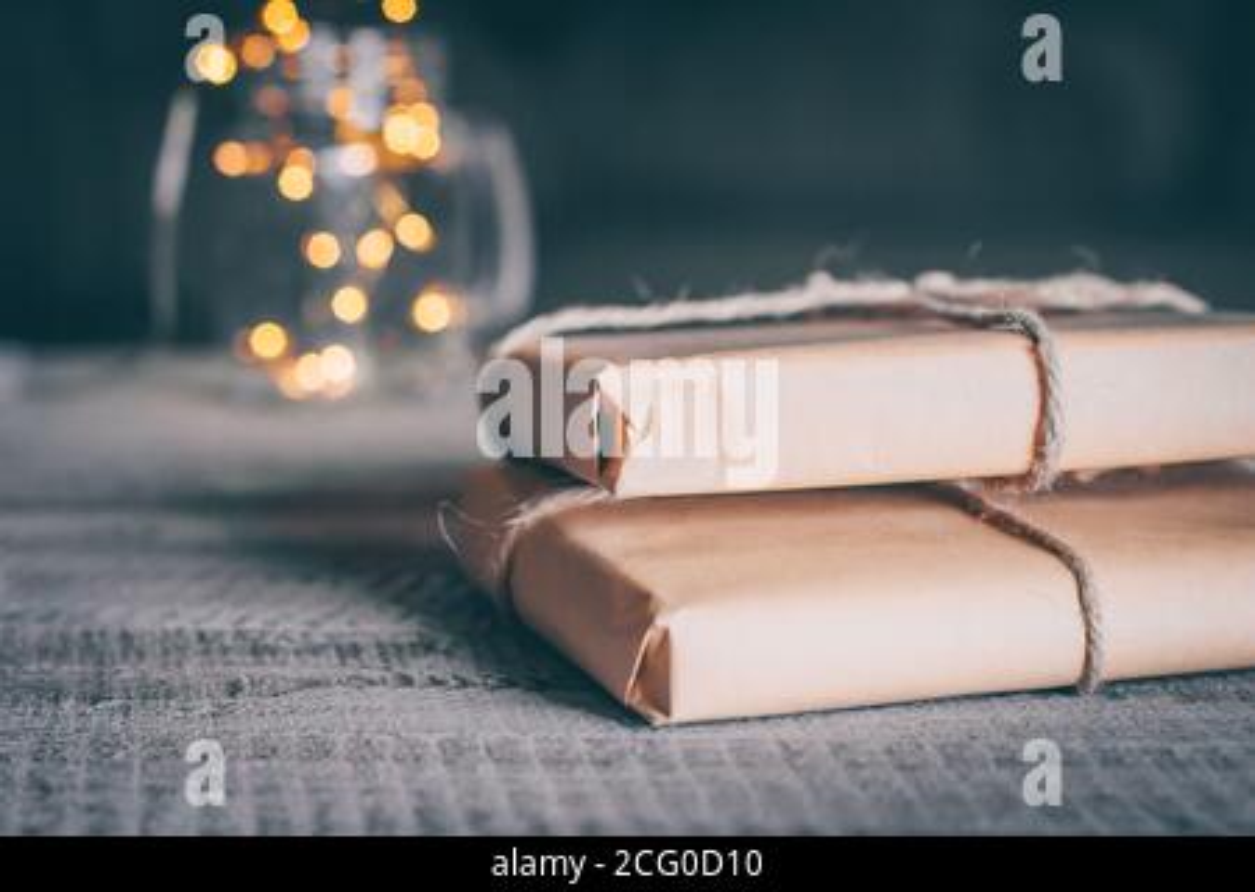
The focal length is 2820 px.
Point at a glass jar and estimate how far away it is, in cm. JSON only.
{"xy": [338, 216], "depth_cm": 80.5}
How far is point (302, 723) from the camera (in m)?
0.487
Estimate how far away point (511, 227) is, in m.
0.831
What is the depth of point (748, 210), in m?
1.014
